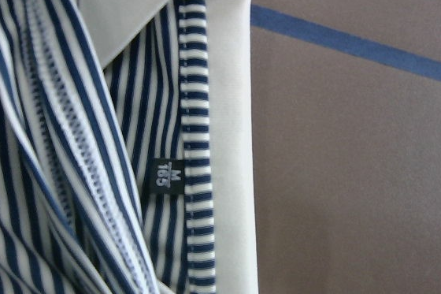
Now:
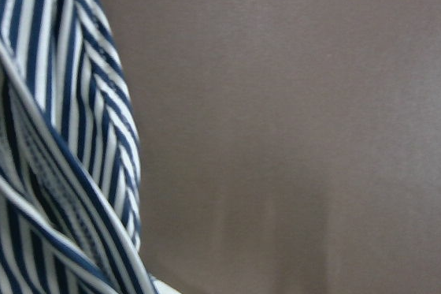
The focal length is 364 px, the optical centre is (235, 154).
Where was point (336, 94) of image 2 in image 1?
out of view
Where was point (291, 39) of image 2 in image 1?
out of view
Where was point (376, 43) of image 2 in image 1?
out of view
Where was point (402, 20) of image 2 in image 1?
out of view
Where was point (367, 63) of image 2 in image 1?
out of view
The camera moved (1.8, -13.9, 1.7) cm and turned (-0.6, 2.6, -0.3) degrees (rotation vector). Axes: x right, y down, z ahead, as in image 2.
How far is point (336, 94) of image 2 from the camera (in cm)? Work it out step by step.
Match in image 1: out of view, so can't triangulate
Depth by eye ≈ 17.7 cm
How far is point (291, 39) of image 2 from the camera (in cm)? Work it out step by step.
Match in image 1: out of view, so can't triangulate
Depth by eye ≈ 17.0 cm
